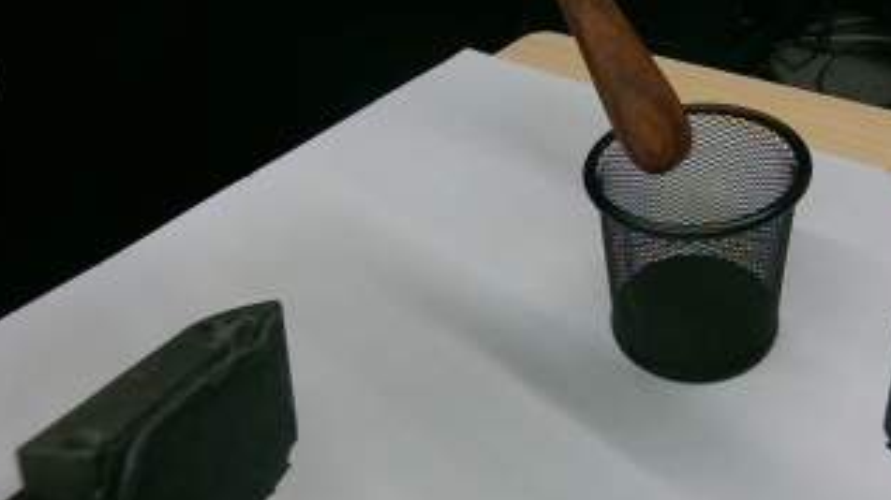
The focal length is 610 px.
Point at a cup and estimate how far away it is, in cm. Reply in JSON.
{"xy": [715, 268], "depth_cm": 23.7}
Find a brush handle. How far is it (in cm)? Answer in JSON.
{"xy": [645, 108], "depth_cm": 22.1}
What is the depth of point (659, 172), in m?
0.233
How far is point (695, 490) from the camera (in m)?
0.253
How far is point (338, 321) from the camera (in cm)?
36.0
